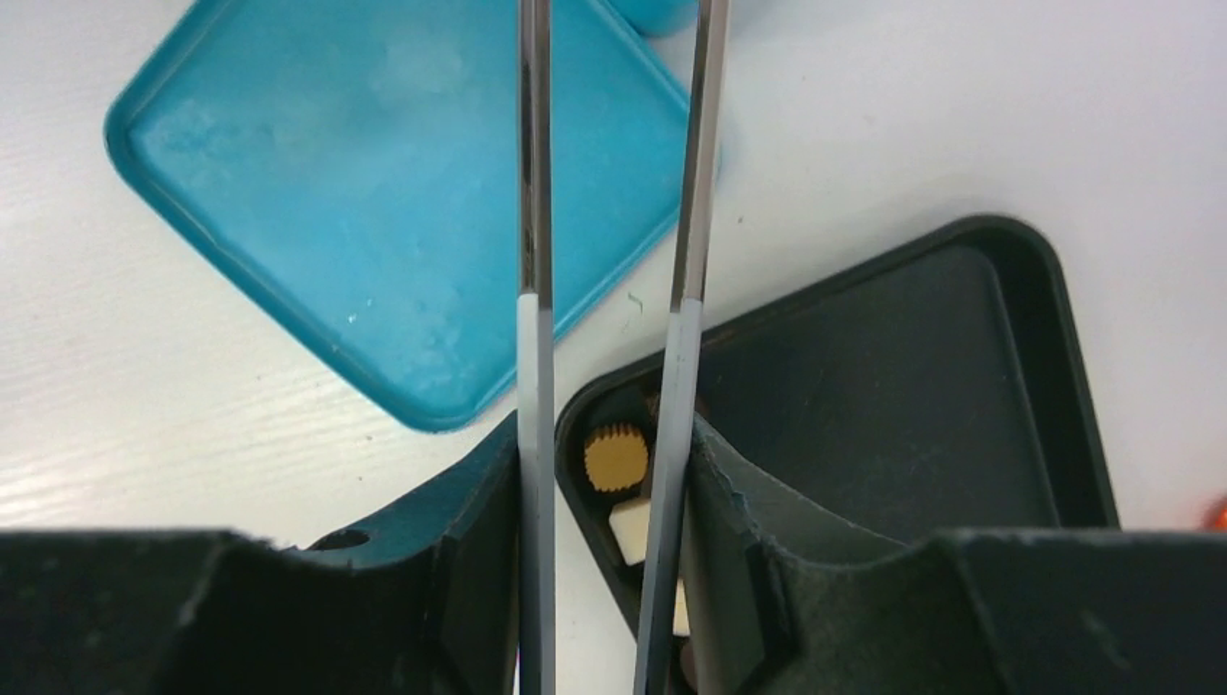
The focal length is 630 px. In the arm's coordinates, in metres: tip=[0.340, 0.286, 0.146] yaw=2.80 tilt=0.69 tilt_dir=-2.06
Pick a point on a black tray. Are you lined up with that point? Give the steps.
Black tray: at (892, 387)
Where the gripper would land if it went straight down: (572, 326)
Offset right in the picture ≈ 0.154 m
Offset up in the picture ≈ -0.033 m
Picture right, in the arm's axes = (cos(yaw), sin(yaw)) = (cos(2.80), sin(2.80)) = (-0.942, 0.335)
Picture up, in the arm's axes = (-sin(yaw), cos(yaw)) = (-0.335, -0.942)
Move = offset right · picture right + offset up · picture up = 0.154 · (-0.942, 0.335) + (-0.033) · (-0.335, -0.942) = (-0.134, 0.083) m
New position = tip + move = (0.340, 0.286) + (-0.134, 0.083) = (0.206, 0.369) m
Length of the move = √((-0.134)² + 0.083²) = 0.158 m
Lined up (within 0.02 m)? 0.158 ≥ 0.02, so no
